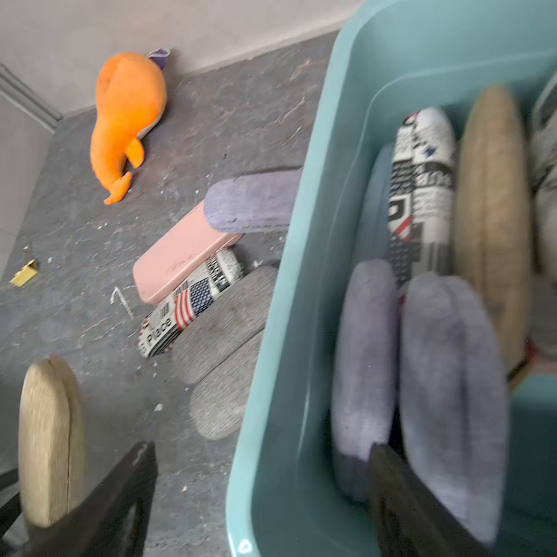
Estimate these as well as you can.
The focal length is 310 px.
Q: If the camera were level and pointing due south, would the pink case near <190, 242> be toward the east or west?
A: east
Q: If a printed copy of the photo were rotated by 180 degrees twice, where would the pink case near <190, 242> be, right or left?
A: left
